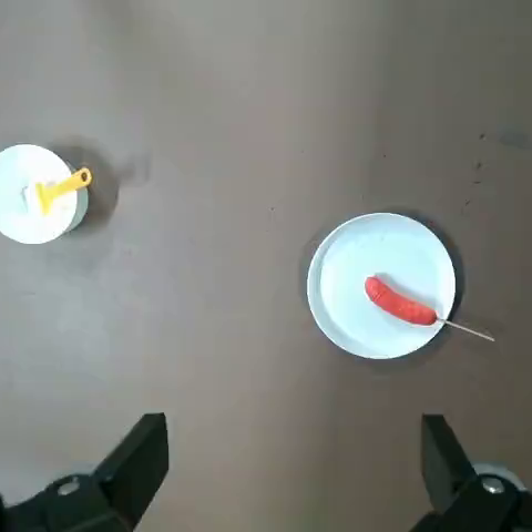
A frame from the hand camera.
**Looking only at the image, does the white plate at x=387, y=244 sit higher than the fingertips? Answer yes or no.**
yes

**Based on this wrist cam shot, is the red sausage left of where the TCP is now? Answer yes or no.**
no

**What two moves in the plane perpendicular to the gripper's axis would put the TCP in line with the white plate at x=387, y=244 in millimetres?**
right 91; up 39

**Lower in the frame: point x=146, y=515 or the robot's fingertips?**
point x=146, y=515

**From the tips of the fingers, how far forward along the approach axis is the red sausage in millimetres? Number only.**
368

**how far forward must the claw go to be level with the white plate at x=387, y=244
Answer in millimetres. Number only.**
392

